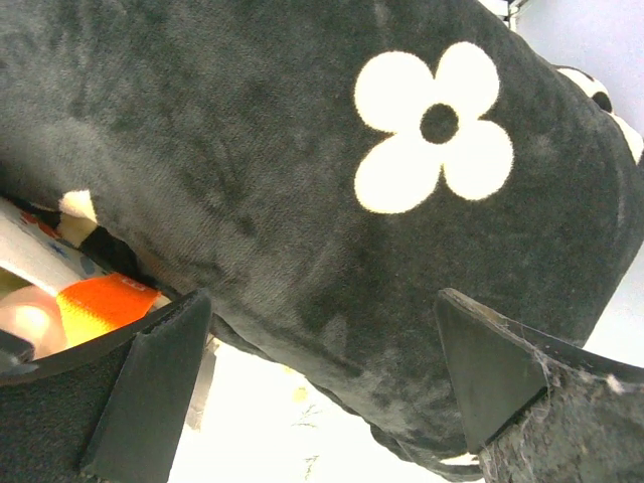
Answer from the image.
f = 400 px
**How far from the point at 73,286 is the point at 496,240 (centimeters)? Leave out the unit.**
23.9

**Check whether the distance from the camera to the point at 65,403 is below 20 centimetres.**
yes

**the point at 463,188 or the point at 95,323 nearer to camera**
point at 95,323

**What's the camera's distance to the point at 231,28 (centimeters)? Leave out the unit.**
20.6

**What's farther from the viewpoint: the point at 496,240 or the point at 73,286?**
point at 496,240

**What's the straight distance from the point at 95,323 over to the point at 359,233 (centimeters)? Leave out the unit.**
14.4

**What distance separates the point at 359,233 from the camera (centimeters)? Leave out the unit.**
23.3

